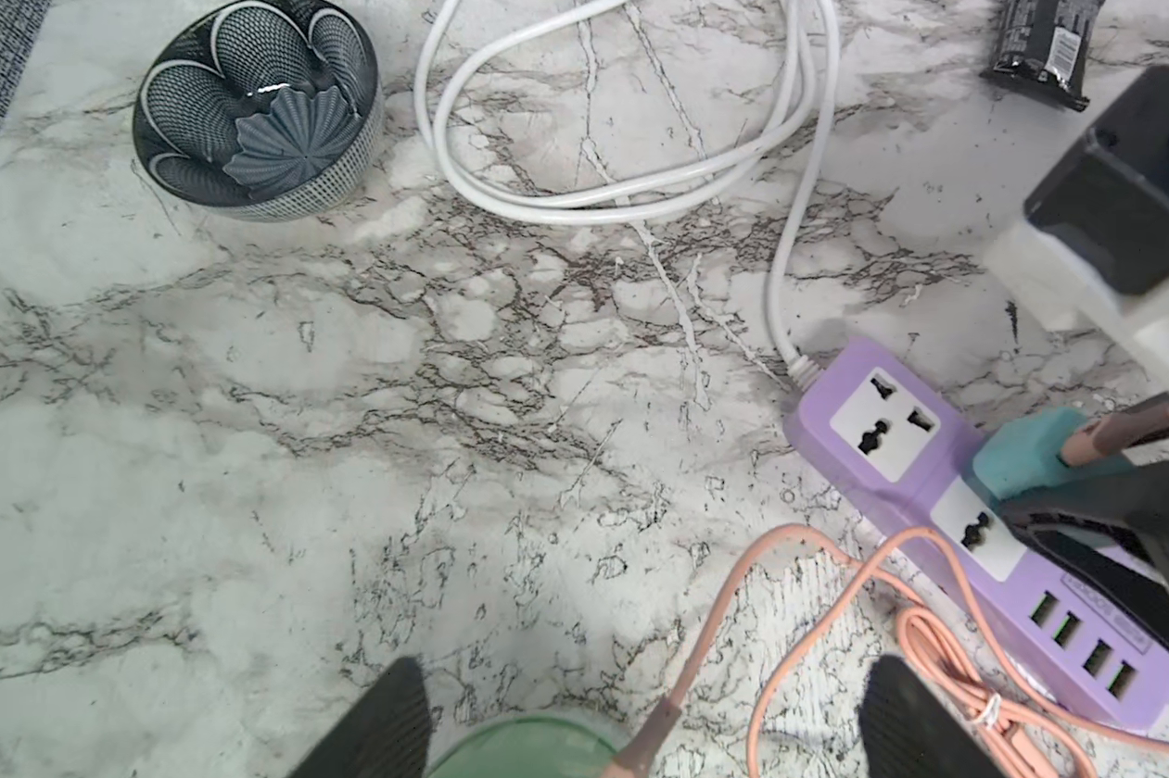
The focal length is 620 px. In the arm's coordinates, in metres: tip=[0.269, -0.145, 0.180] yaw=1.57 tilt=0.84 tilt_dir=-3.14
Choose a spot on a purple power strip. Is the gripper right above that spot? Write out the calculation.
Purple power strip: at (1078, 643)
Where the gripper would land: (637, 628)
Gap right in the picture: about 0.159 m
Gap up in the picture: about -0.004 m
Picture right, in the arm's axes = (cos(yaw), sin(yaw)) = (cos(1.57), sin(1.57)) = (0.001, 1.000)
Picture up, in the arm's axes = (-sin(yaw), cos(yaw)) = (-1.000, 0.001)
Move = gap right * picture right + gap up * picture up = 0.159 * (0.001, 1.000) + (-0.004) * (-1.000, 0.001) = (0.004, 0.159) m
Target = tip + move = (0.269, -0.145) + (0.004, 0.159) = (0.273, 0.014) m
Length of the move = sqrt(0.004^2 + 0.159^2) = 0.159 m
Lined up (within 0.02 m)? 0.159 >= 0.02, so no
